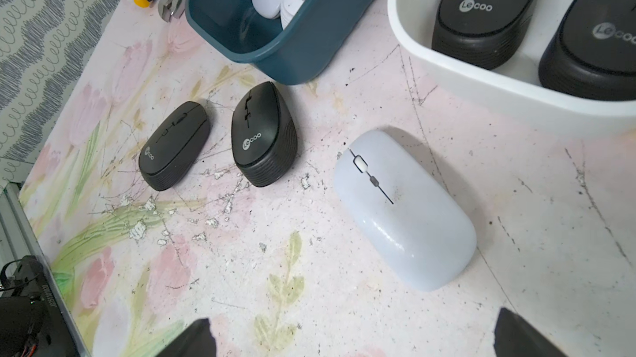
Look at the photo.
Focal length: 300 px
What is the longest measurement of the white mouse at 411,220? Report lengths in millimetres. 107 mm
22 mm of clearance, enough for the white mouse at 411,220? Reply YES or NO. NO
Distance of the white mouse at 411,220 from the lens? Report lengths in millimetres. 182 mm
